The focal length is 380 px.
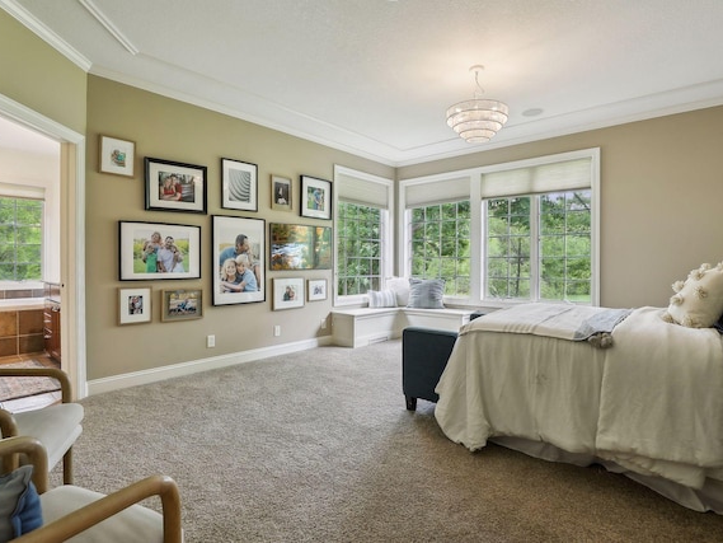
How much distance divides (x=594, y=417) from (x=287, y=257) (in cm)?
364

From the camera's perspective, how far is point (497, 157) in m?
5.28

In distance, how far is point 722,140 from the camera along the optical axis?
3746 millimetres

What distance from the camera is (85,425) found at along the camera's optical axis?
2.72 m

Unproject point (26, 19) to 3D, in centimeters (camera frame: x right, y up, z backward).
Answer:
(-222, 166, -257)

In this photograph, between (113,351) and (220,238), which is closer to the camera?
(113,351)

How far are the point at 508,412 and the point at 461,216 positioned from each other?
3.90 m

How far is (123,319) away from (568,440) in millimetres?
3576

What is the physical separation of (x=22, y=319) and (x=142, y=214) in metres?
2.84

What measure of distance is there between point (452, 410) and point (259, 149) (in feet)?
11.7

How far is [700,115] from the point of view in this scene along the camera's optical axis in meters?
3.86

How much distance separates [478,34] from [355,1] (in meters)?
0.95

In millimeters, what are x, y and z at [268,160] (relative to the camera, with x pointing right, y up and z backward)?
(-1107, 1320, -4611)

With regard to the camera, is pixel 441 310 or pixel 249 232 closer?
pixel 249 232

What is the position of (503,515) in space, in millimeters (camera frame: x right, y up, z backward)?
(644, -1104, -1731)

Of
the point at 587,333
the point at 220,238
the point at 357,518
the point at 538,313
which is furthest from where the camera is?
the point at 220,238

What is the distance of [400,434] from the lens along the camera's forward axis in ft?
8.36

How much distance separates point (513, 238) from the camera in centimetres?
521

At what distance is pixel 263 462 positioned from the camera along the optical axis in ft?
7.29

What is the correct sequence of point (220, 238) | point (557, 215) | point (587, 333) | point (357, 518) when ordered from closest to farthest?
point (357, 518), point (587, 333), point (220, 238), point (557, 215)

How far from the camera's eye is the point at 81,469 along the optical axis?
2.13 m

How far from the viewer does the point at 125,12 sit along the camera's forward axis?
260 centimetres

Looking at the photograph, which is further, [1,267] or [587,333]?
[1,267]
